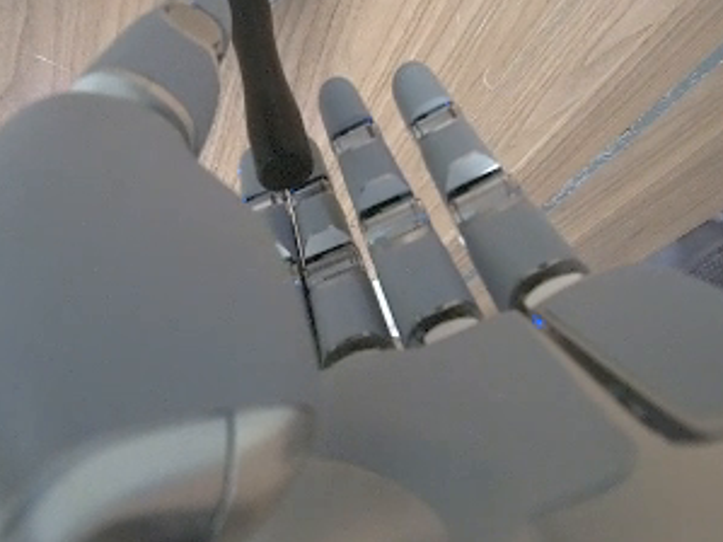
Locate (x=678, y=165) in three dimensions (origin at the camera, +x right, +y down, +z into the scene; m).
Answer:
(0.272, -0.087, 0.515)

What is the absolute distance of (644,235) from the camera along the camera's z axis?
2.109 feet

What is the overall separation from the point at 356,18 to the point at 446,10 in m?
0.048

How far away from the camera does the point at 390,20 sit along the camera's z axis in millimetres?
273

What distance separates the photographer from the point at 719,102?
0.443 metres

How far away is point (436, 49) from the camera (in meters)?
0.300

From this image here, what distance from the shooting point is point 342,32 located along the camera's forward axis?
0.884 ft

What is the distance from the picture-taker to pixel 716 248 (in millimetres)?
651

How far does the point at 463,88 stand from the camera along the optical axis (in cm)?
33.6

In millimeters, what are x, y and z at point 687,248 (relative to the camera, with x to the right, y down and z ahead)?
(370, -28, 687)

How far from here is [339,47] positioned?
0.906 ft

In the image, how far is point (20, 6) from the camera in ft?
0.657

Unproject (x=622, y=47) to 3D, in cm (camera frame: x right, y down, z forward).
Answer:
(15.6, -12.7, 34.8)
